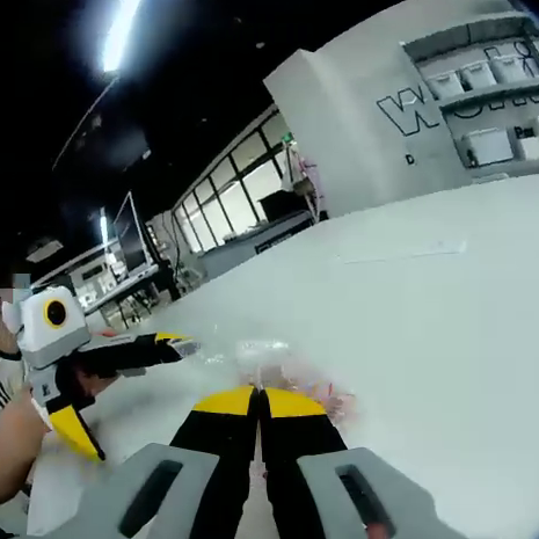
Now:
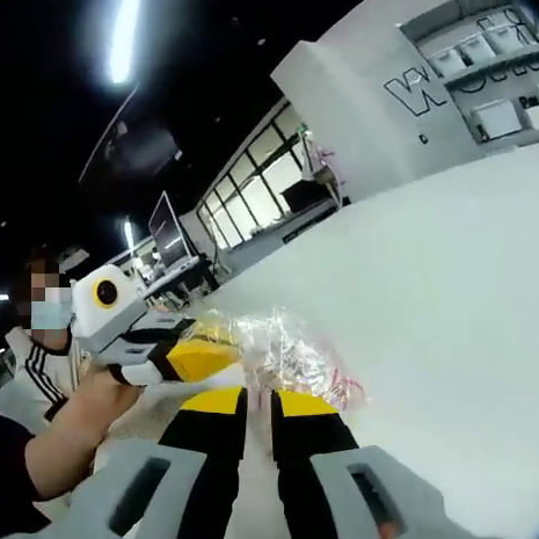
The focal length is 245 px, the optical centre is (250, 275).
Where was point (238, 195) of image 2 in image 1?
[216, 199]
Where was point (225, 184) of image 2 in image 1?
[204, 187]
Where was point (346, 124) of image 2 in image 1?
[332, 138]
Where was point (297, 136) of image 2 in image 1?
[281, 144]
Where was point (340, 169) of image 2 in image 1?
[320, 183]
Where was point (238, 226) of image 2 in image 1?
[213, 230]
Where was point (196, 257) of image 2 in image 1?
[155, 266]
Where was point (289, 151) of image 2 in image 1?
[271, 159]
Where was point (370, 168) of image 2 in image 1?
[351, 184]
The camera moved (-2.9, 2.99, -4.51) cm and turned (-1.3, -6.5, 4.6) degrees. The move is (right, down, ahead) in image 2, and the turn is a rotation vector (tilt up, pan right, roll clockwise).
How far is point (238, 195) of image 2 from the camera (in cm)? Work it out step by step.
In image 1: (216, 199)
Lens distortion: small
Corrected for the turn = (216, 199) rotated by (1.3, 6.5, -4.6) degrees = (238, 196)
Shift in y = 196 - 195 = 1 px, too small to triangulate
Depth ≈ 505.0 cm
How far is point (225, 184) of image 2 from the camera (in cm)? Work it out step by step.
In image 1: (204, 187)
Lens distortion: small
Corrected for the turn = (204, 187) rotated by (1.3, 6.5, -4.6) degrees = (225, 185)
Shift in y = 185 - 184 = 1 px, too small to triangulate
Depth ≈ 512.8 cm
